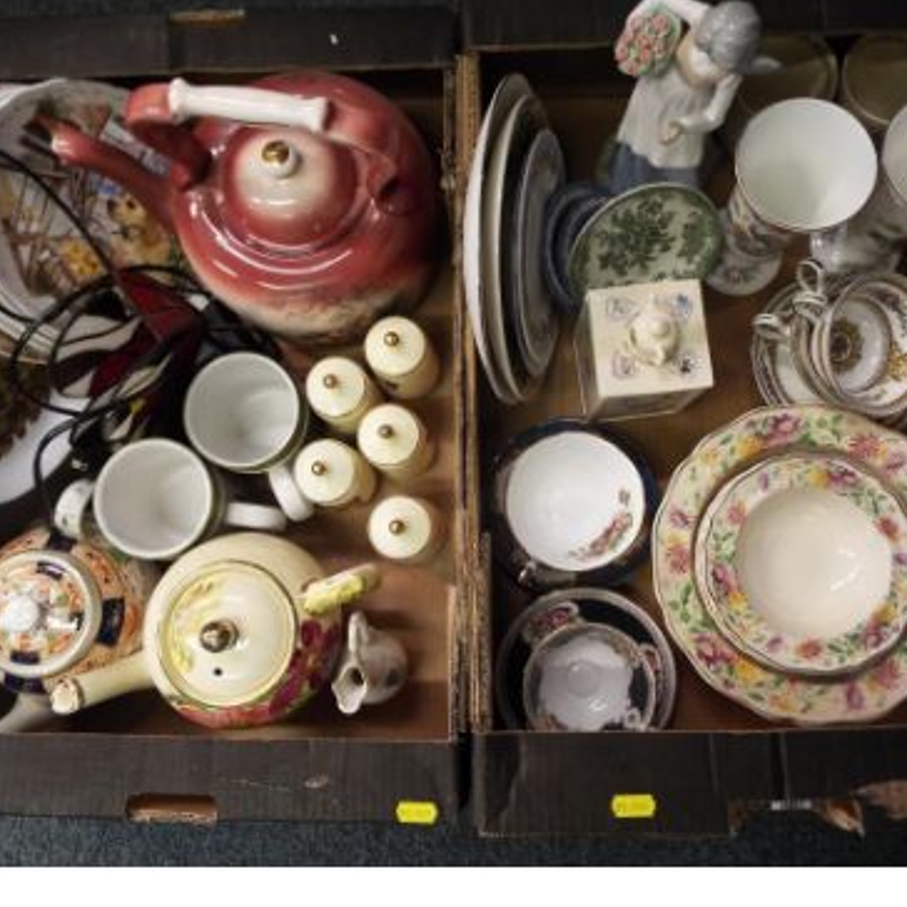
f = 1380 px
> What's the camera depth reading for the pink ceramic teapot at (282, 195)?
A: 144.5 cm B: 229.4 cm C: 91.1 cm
C
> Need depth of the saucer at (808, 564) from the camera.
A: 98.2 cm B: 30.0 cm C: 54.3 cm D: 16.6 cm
A
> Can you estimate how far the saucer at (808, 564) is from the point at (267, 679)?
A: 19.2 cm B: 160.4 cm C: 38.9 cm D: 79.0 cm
C
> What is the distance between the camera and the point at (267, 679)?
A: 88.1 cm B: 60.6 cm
A
